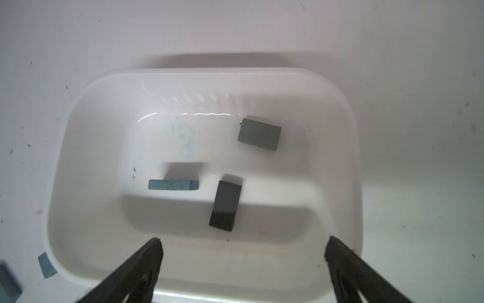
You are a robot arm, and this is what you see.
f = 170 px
Query: If you index the photo as a matrix with rows counted from the top, does the black eraser near (x=225, y=205) sit in a later row than the grey eraser near (x=259, y=134)?
Result: yes
Query: Answer false or true: the grey eraser near (x=259, y=134) is to the right of the blue eraser near (x=172, y=184).
Result: true
Query: Which of the blue eraser near (x=172, y=184) or the grey eraser near (x=259, y=134) has the larger y coordinate if y increases upward in the image?
Result: the grey eraser
